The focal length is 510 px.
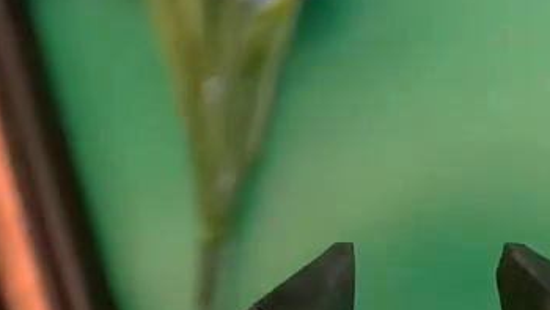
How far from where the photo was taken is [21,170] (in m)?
0.248

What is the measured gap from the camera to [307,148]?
224 millimetres

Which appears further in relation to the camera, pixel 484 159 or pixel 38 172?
pixel 38 172

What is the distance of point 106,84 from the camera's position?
0.255 metres

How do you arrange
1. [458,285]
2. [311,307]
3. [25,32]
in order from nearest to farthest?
[311,307], [458,285], [25,32]

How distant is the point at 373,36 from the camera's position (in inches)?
8.69

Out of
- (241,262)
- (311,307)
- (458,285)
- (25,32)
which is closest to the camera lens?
(311,307)

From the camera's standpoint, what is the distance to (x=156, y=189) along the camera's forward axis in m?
0.241

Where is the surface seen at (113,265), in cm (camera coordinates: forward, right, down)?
(24.2, -7.1, 5.0)

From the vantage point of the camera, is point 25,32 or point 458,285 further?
point 25,32

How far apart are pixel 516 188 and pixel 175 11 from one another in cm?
16.5

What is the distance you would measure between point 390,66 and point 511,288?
0.143m

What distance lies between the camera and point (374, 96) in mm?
217

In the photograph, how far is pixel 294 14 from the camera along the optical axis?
227 millimetres

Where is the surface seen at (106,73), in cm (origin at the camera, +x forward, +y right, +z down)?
(25.6, -7.7, -3.8)

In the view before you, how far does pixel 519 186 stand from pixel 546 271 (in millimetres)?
125

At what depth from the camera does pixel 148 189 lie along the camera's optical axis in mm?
243

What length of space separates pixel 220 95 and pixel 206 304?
0.091 metres

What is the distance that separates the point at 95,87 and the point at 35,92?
0.025 metres

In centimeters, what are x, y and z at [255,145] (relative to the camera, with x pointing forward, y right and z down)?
(22.9, -0.8, -0.4)

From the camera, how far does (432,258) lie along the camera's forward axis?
0.202m

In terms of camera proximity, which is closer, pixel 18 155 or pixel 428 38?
pixel 428 38

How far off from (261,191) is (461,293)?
96 millimetres
